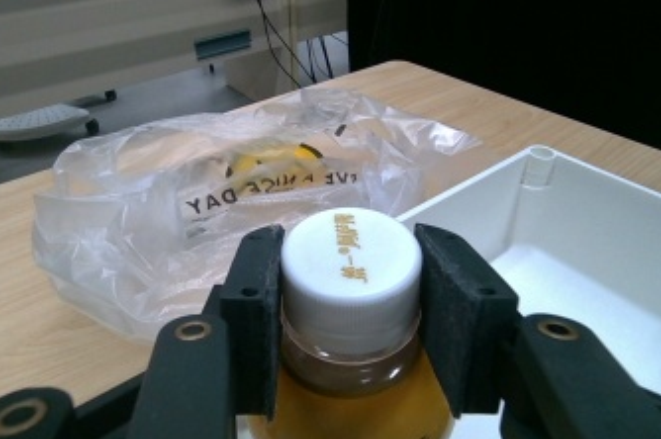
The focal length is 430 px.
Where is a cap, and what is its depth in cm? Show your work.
Position in the image: (351, 250)
Edge pixels: (283, 281), (418, 281)
Size in pixels = 418 − 283 = 135 px
Real size ≈ 2.7 cm
Depth = focal length × real size / size in pixels = 430 × 2.7 / 135 = 8.6 cm
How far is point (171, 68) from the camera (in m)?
1.431
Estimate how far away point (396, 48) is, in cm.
147.4
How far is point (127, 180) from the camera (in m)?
0.319
